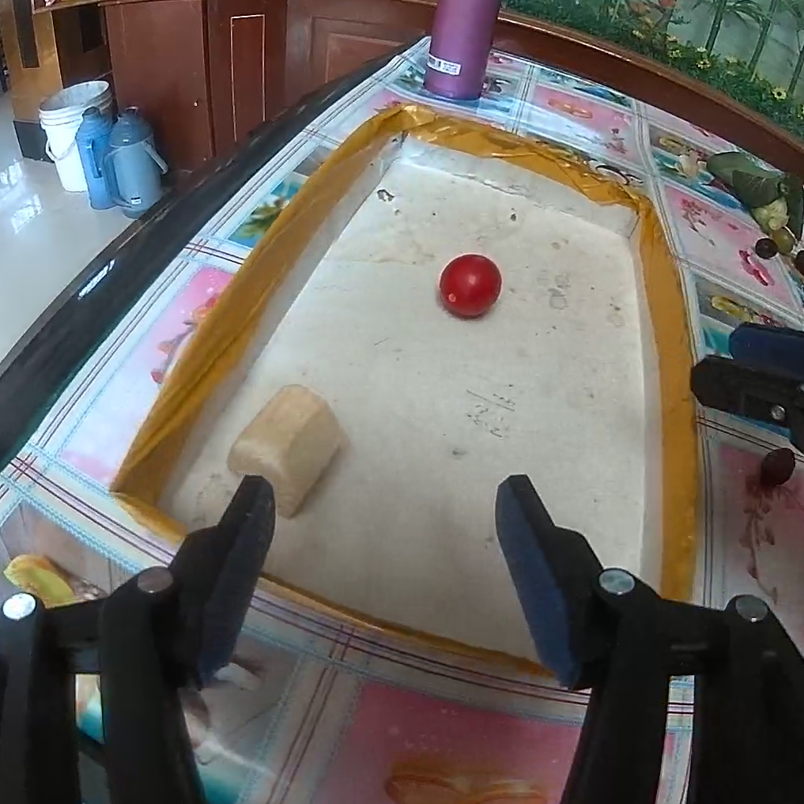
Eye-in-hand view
Q1. From where this photo was taken, how far away is the tray?
A1. 20 centimetres

Q2. is the red tomato thinner than 2 centimetres across
(yes/no)
A2. no

Q3. How do the beige block and the red tomato compare, which is closer to the camera?
A3. the beige block

Q4. Measure how far the tray @ (676, 369) and the red tomato @ (470, 284) are from each other.
A4. 11 centimetres

